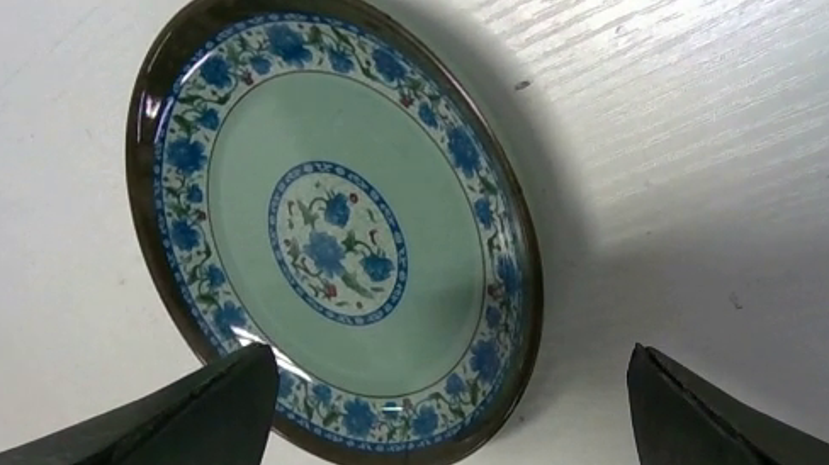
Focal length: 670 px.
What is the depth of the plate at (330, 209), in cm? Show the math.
Actual size: about 14.7 cm
Edge pixels: (195, 2), (471, 450)
Apparent size = sqrt((471 - 195)^2 + (450 - 2)^2) = 526 px
Distance = focal length * actual size / apparent size = 670 * 14.7 / 526 = 18.7 cm
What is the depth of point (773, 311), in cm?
15.5
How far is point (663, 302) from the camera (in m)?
0.167
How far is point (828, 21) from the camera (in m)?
0.129
